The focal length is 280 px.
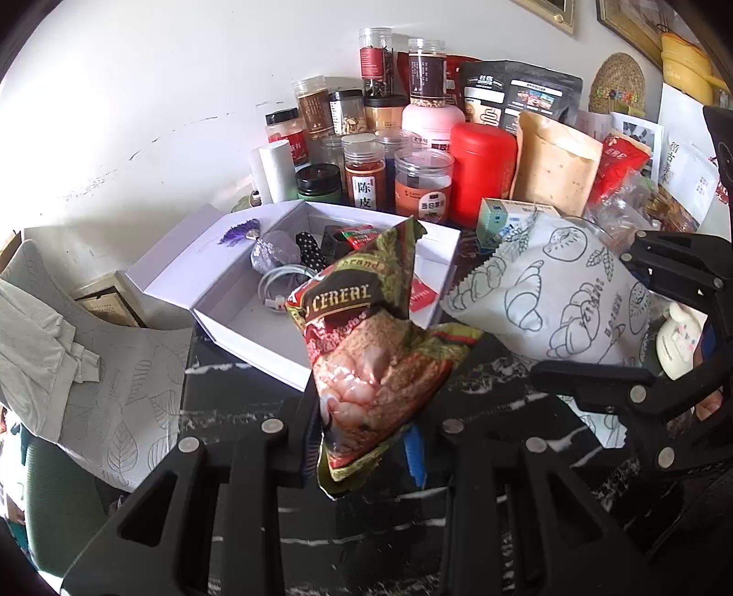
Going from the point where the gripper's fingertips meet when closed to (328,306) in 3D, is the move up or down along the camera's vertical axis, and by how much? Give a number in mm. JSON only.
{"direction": "up", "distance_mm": 32}

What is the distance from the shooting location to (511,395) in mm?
234

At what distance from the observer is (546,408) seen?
218mm

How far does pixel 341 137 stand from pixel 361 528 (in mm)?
532

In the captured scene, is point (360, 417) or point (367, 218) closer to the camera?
point (360, 417)

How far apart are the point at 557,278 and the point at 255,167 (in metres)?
0.43

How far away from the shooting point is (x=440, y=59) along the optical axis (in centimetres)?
30.5

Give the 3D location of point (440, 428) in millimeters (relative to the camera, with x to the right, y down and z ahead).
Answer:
(24, 41, 77)

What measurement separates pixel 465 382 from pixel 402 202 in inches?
10.35

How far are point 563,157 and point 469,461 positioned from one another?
1.315 ft

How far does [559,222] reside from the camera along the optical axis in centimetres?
10.8

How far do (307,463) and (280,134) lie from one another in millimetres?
504

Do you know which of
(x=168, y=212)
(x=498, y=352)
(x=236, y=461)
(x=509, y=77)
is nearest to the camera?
(x=236, y=461)

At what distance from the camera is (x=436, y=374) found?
0.07 m

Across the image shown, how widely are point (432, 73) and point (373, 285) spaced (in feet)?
1.39

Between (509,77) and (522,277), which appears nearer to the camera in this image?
(522,277)

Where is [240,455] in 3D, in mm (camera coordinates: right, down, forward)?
(-33, 44, 63)

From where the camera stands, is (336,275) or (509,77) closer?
(336,275)

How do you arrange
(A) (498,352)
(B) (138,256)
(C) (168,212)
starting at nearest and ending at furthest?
(A) (498,352), (C) (168,212), (B) (138,256)

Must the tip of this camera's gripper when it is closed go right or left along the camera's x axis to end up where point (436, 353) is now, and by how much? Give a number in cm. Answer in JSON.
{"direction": "right", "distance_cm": 2.2}

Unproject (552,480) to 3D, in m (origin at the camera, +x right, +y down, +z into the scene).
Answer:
(0.051, 0.050, 0.051)

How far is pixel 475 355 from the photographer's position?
0.885 ft

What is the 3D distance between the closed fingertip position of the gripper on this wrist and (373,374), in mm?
60

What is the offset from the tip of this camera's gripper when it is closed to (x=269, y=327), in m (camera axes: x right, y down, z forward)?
(-0.105, 0.001, 0.176)

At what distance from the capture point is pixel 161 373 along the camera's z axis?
0.58m

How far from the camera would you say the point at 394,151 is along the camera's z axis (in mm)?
386

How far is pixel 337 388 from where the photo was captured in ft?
0.25
